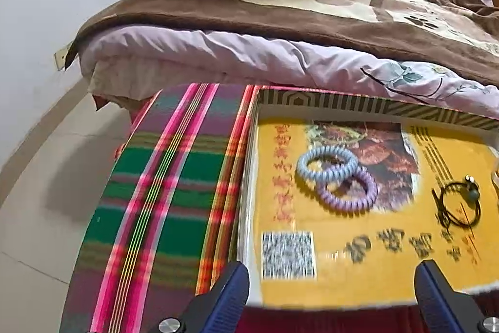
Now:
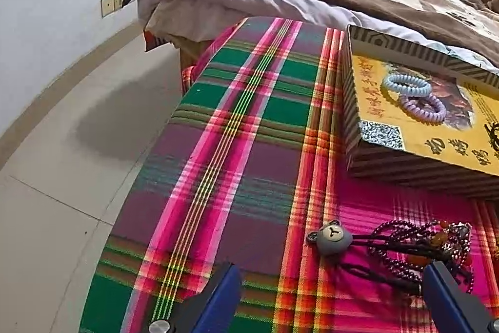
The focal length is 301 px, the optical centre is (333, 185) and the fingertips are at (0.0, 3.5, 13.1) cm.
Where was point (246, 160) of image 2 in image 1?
[141, 315]
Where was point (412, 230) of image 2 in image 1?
out of view
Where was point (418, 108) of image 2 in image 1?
[338, 197]
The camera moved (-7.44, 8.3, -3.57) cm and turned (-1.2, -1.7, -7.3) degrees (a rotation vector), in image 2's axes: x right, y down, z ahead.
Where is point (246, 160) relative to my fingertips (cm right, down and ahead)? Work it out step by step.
Same point in image 1: (141, 315)
Lens distortion: too large to triangulate
Estimated depth ≈ 20.2 cm
Right of the camera ≈ -6.1 cm
Down from the camera ≈ -1.7 cm
Offset = (right, down, depth) - fingertips = (-6.1, -1.7, 20.2) - (0.0, 3.5, 13.1) = (-6.1, -5.2, 7.1) cm
Between the fingers? no
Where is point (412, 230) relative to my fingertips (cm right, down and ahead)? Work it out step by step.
Same point in image 1: out of view, so can't triangulate
Estimated depth ≈ 19.2 cm
Right of the camera ≈ 5.2 cm
Down from the camera ≈ 3.0 cm
Offset = (right, down, depth) - fingertips = (5.2, 3.0, 19.2) - (0.0, 3.5, 13.1) = (5.2, -0.5, 6.1) cm
Between the fingers? no
